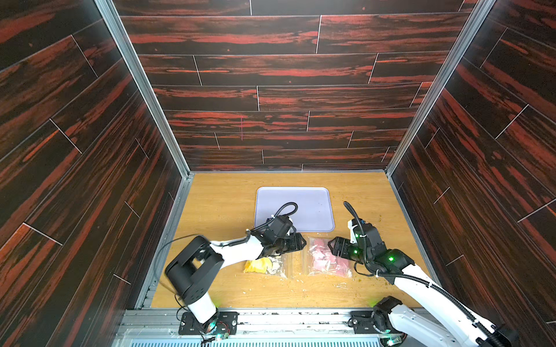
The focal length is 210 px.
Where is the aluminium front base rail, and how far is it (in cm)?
(260, 327), 75.6 cm
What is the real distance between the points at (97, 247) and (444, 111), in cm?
134.2
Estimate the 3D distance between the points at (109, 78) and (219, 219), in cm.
66.2
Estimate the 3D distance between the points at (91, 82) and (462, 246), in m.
1.34
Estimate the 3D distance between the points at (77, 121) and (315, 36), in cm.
78.1
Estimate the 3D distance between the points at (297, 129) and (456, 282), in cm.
89.3
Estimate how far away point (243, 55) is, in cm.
77.9
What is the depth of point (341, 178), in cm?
119.8
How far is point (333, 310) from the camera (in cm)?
78.7
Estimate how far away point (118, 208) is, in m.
0.75
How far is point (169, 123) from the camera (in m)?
1.01
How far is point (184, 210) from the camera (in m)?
1.05
